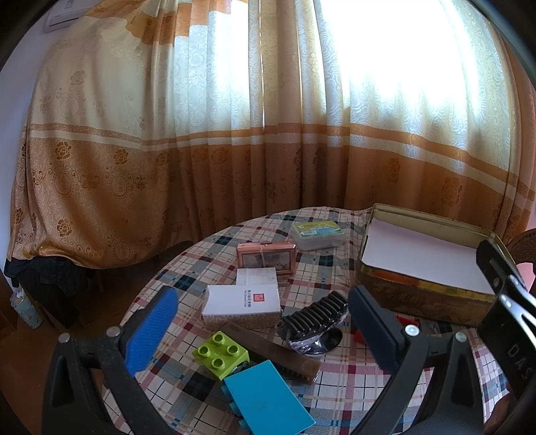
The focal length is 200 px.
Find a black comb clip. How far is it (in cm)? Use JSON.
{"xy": [315, 318], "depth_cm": 15.0}
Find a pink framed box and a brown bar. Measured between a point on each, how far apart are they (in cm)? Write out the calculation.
Pink framed box: pixel (266, 255), depth ≈ 25.0 cm
Brown bar: pixel (275, 351), depth ≈ 14.2 cm
Gap in the image plane ≈ 6.5 cm
Depth gap = 25.0 - 14.2 = 10.8 cm
Total distance = sqrt(gap in the image plane^2 + depth gap^2) = sqrt(6.5^2 + 10.8^2) = 12.6 cm
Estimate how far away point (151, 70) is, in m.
0.77
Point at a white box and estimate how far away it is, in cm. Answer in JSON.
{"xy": [243, 300], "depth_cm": 19.4}
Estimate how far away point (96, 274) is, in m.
0.94
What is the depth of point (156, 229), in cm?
107.8
